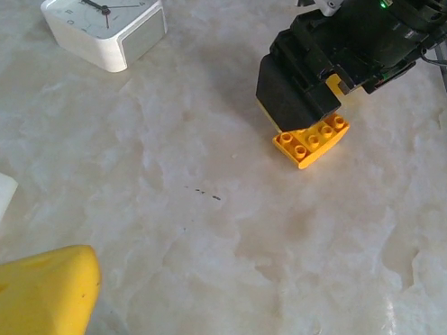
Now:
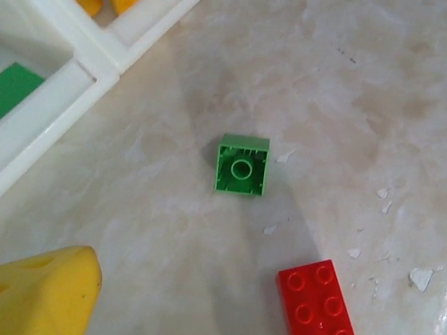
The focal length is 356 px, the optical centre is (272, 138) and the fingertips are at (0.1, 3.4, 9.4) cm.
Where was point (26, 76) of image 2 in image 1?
out of view
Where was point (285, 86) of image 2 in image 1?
[154, 269]
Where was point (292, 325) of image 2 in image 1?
out of view
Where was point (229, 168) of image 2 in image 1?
out of view
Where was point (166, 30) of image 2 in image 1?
out of view
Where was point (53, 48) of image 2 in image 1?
out of view
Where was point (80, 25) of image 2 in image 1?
out of view
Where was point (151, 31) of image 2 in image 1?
out of view
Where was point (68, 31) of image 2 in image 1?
out of view
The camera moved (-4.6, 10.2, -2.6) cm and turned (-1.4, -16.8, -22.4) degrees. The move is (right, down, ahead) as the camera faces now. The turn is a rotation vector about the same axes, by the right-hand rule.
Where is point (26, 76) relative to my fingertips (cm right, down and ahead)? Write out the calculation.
In image 1: out of view, so can't triangulate
Depth ≈ 22.7 cm
Right of the camera ≈ -15.9 cm
Down from the camera ≈ -4.0 cm
Offset = (right, down, depth) - fingertips = (-15.9, -4.0, 22.7) - (0.1, 3.4, 9.4) = (-16.0, -7.4, 13.3) cm
Between the fingers? no
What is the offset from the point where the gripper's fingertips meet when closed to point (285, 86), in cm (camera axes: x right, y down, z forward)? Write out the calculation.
In image 1: (154, 269)
Lens distortion: small
With the camera's turn undone = (154, 269) rotated by (1.4, 16.8, 22.4) degrees = (225, 220)
Shift in y = 220 - 86 = 134 px
Pixels from centre = 220 - 138 = 82 px
Depth = (focal length * move down - pixels from centre * move ahead) / shift = (356 * 10.2 - 82 * (-2.6)) / 134 = (3631.2 - (-213.2)) / 134 = 3844.4 / 134 = 28.7 cm
Right of the camera = (x - centre x) * depth / focal length = (285 - 272) * 28.7 / 356 = 1.0 cm
Down from the camera = (y - centre y) * depth / focal length = (86 - 138) * 28.7 / 356 = -4.2 cm
Offset = (right, down, depth) - fingertips = (1.0, -4.2, 28.7) - (0.1, 3.4, 9.4) = (0.9, -7.6, 19.3) cm
Between the fingers? no
